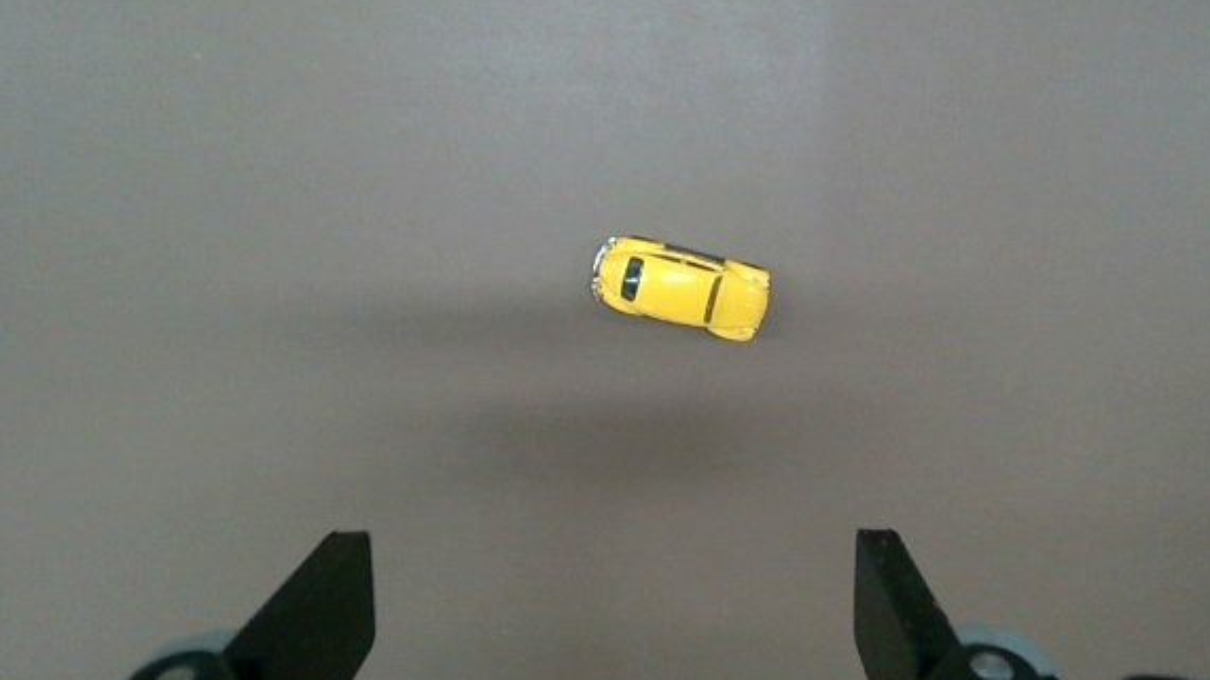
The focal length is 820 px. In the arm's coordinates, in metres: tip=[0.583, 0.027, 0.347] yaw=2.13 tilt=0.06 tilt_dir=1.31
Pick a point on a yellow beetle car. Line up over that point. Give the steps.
Yellow beetle car: pixel (641, 276)
Going straight down, the gripper lands at: (627, 271)
Offset right in the image ≈ 0.009 m
Offset up in the image ≈ -0.003 m
Image right, in the arm's axes = (cos(yaw), sin(yaw)) = (cos(2.13), sin(2.13)) = (-0.531, 0.848)
Image up, in the arm's axes = (-sin(yaw), cos(yaw)) = (-0.848, -0.531)
Move = offset right · image right + offset up · image up = 0.009 · (-0.531, 0.848) + (-0.003) · (-0.848, -0.531) = (-0.002, 0.009) m
Target = tip + move = (0.583, 0.027) + (-0.002, 0.009) = (0.581, 0.036) m
Length of the move = √((-0.002)² + 0.009²) = 0.009 m
Already lined up (within 0.02 m)? 0.009 < 0.02, so yes
